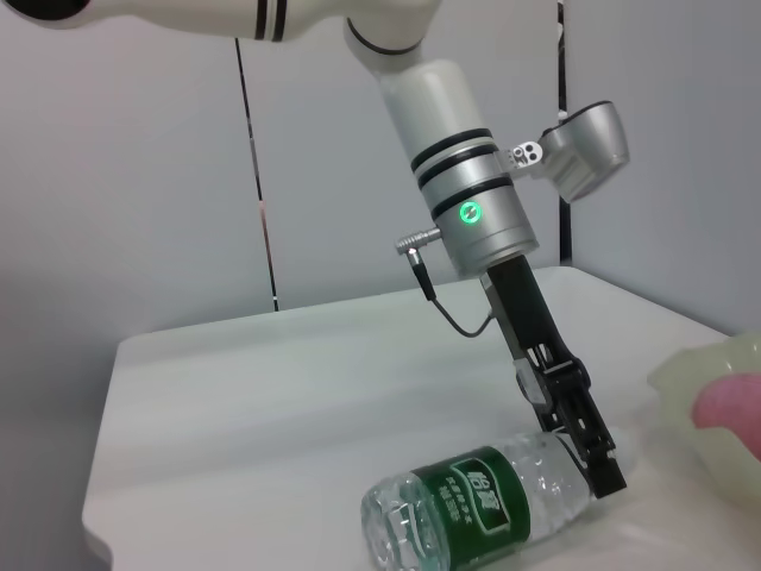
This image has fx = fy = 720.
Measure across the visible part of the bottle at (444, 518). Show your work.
Real span ≈ 13.4 cm
Opposite edges: (368, 544), (581, 473)
Span in pixels = √((581 - 368)² + (544 - 473)²) = 225 px
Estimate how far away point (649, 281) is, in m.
0.842
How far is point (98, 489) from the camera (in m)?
0.540
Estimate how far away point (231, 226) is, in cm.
90.6
